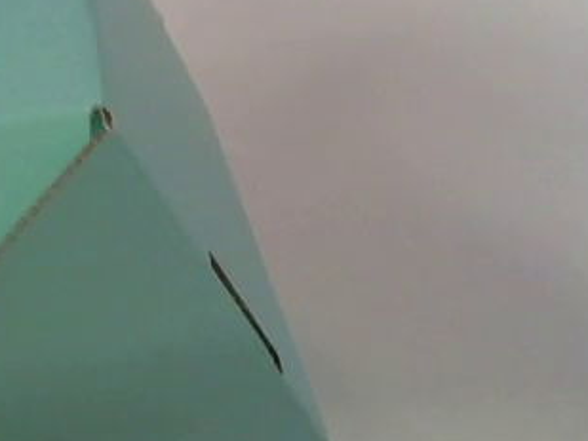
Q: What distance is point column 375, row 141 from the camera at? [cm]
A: 37
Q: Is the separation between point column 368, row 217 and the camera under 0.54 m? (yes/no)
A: Yes.
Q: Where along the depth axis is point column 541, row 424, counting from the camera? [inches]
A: 11
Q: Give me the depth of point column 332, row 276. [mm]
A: 335
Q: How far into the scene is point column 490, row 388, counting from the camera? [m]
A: 0.29
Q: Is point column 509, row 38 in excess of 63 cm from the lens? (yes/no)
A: No.
